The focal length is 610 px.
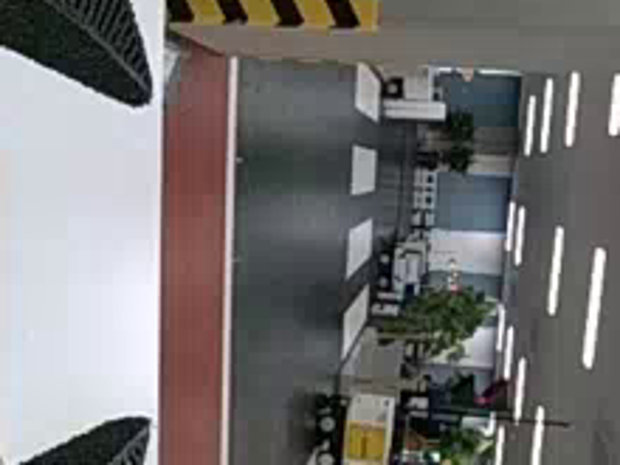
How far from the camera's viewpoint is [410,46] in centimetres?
229.4

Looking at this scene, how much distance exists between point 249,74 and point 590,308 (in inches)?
181.12

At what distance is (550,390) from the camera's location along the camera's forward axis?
794.6cm

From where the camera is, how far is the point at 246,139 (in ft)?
11.234

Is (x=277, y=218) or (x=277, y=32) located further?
(x=277, y=218)

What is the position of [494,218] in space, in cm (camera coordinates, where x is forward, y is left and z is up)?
(1052.7, -328.1, 25.2)

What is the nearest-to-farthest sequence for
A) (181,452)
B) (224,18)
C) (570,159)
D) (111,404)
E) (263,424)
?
1. (111,404)
2. (224,18)
3. (181,452)
4. (263,424)
5. (570,159)

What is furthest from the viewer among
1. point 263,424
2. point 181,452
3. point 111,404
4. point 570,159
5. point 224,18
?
point 570,159

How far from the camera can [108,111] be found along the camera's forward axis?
0.523 metres

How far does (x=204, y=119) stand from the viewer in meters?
2.884

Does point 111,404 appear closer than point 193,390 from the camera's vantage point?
Yes

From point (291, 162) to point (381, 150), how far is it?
184.17 inches

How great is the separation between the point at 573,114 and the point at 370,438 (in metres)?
5.105

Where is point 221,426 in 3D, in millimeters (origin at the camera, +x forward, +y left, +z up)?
(3306, 463, -1041)

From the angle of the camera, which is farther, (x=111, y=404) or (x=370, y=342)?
(x=370, y=342)

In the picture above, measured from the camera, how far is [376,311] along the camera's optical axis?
355.69 inches

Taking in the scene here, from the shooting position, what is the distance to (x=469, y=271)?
1074.2 centimetres

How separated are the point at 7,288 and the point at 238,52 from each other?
246.6 centimetres

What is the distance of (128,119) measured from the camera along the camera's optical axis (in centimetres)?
55.1

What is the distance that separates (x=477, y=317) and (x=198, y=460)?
6.849 meters

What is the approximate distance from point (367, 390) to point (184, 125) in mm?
4379

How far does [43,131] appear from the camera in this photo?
44.9 centimetres

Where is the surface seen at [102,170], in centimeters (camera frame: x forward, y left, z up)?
(51.9, 16.3, 4.9)
